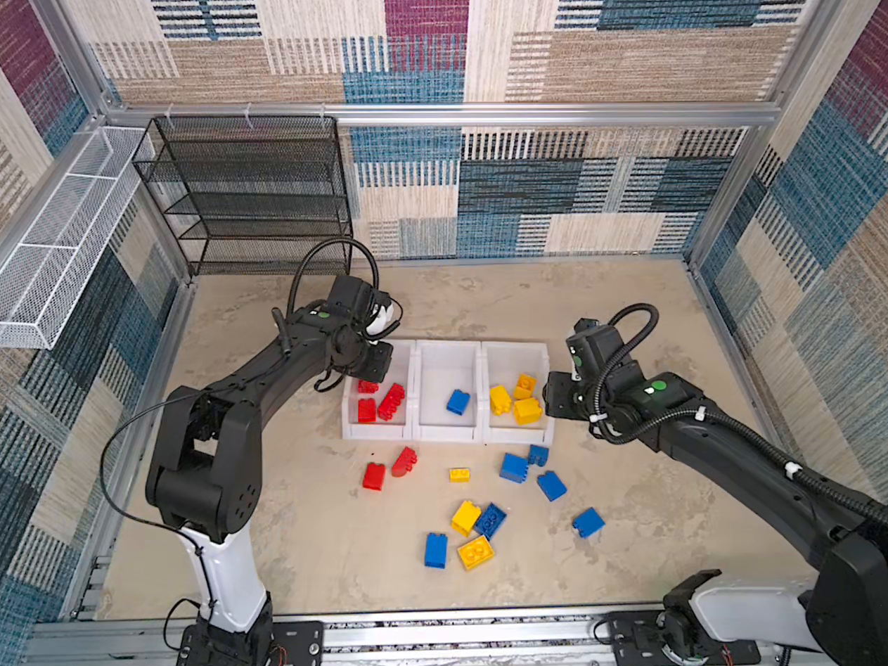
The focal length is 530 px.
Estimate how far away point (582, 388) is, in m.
0.727
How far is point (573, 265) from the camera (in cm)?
122.7
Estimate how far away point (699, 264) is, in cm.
125.0
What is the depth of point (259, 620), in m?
0.651
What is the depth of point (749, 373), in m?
1.082
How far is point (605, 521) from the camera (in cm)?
86.0
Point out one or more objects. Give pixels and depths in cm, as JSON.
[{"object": "blue lego brick", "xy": [537, 454], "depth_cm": 90.9}, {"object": "red lego brick upright", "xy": [374, 475], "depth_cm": 92.2}, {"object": "blue lego in bin", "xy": [458, 402], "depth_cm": 99.5}, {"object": "yellow flat lego plate", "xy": [476, 553], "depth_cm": 82.1}, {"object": "blue lego brick open", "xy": [513, 468], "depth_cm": 89.9}, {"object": "blue lego brick", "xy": [588, 522], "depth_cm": 85.5}]
